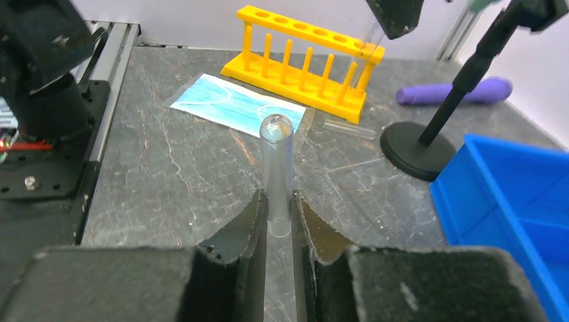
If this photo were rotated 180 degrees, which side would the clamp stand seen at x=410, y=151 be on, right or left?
left
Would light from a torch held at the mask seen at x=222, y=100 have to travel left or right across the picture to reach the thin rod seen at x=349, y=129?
right
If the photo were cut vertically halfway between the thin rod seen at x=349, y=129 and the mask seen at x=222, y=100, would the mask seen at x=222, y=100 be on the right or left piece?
left
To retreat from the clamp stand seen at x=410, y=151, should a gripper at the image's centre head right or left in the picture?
left
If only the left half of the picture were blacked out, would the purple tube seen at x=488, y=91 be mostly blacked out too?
no
